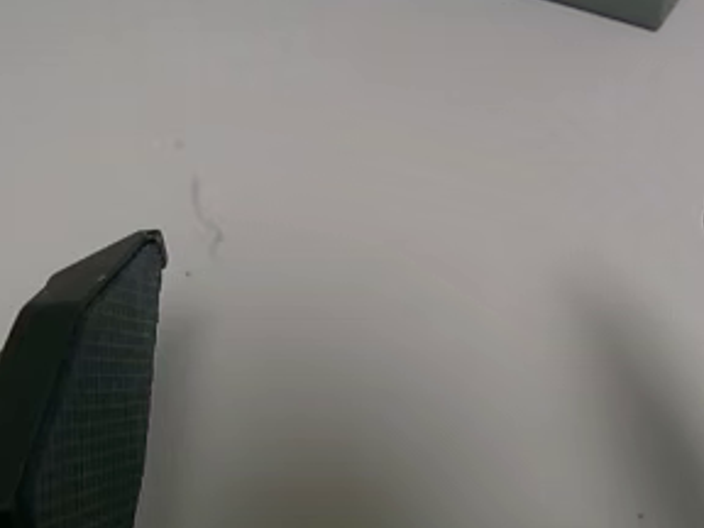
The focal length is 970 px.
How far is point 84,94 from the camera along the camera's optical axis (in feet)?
0.700

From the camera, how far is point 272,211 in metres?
0.192

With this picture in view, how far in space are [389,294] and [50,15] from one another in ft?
0.389

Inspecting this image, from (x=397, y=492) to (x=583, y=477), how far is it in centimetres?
3.0

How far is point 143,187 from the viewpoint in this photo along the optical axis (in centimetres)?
19.5

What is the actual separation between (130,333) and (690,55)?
0.564 feet

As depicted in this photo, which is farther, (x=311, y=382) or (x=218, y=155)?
(x=218, y=155)

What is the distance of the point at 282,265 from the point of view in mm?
183

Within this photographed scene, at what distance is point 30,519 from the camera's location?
8.1 centimetres

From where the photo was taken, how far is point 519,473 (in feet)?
0.511

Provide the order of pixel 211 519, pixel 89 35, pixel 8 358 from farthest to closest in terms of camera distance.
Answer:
pixel 89 35, pixel 211 519, pixel 8 358

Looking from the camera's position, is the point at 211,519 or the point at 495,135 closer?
the point at 211,519

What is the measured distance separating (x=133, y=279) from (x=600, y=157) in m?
0.122

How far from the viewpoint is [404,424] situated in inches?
6.33

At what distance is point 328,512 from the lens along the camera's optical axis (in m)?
0.150

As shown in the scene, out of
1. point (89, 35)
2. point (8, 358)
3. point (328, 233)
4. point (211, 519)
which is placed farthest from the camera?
point (89, 35)

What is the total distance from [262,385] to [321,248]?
0.033 m

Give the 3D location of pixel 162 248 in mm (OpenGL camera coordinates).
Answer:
(-26, 2, -134)

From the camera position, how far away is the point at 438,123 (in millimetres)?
212

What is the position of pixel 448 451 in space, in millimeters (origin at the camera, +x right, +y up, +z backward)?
(16, -30, -158)

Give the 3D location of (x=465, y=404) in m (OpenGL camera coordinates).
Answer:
(0.019, -0.023, -0.164)

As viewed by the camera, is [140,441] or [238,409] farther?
[238,409]

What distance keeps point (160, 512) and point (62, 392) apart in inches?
2.43
